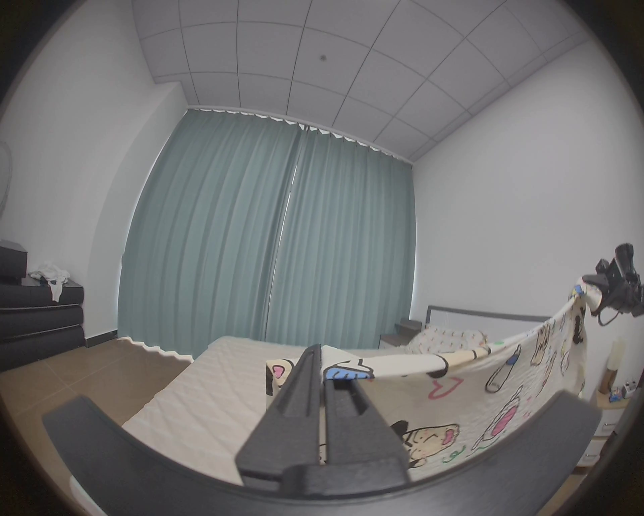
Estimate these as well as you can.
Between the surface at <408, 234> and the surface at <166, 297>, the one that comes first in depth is the surface at <166, 297>.
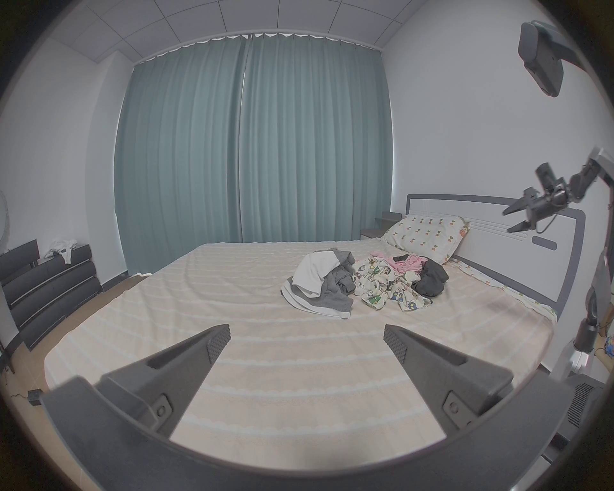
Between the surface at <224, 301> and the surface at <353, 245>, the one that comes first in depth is the surface at <224, 301>.
